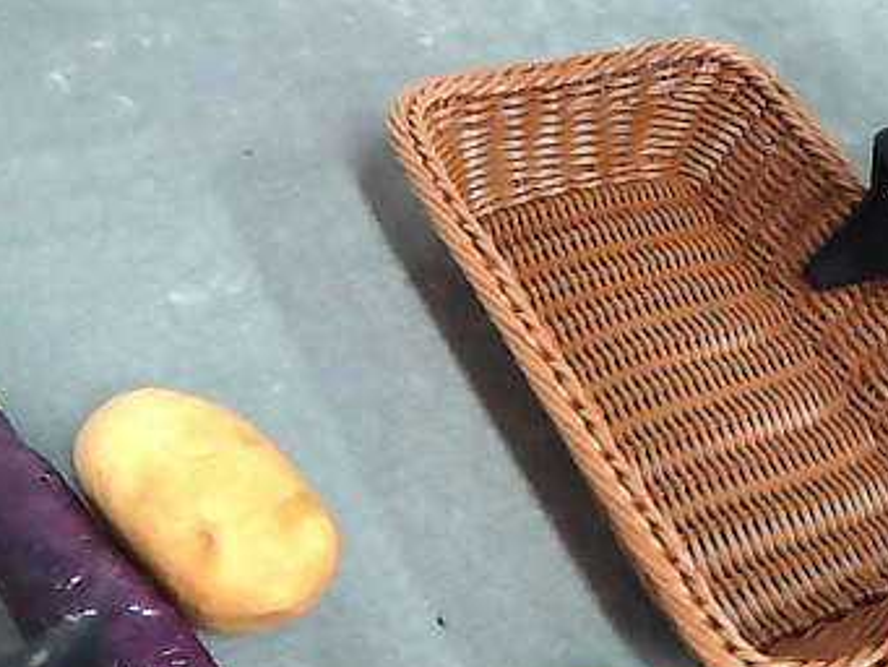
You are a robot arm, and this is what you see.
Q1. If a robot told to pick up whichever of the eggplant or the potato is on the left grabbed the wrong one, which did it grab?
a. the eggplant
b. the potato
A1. b.

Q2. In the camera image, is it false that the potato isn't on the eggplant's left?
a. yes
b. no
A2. b.

